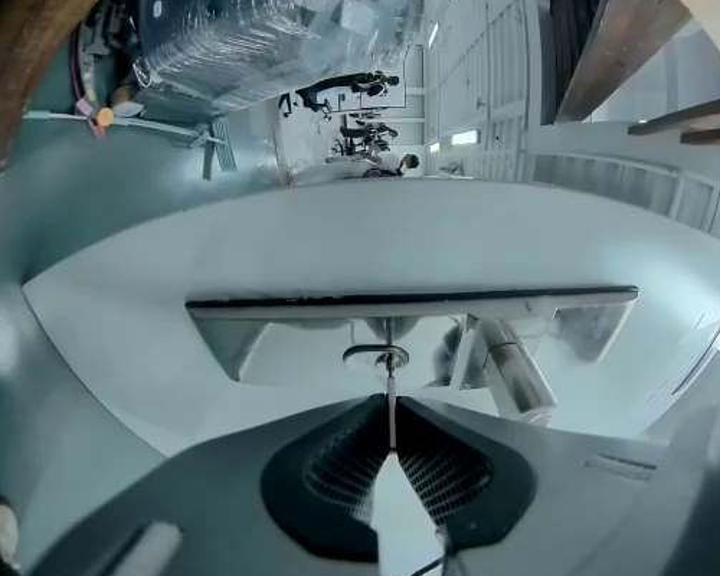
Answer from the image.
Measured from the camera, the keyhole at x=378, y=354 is thirteen centimetres away.
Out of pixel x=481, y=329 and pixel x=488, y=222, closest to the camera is pixel x=488, y=222.
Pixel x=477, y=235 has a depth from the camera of ten centimetres.
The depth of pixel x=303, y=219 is ten centimetres.
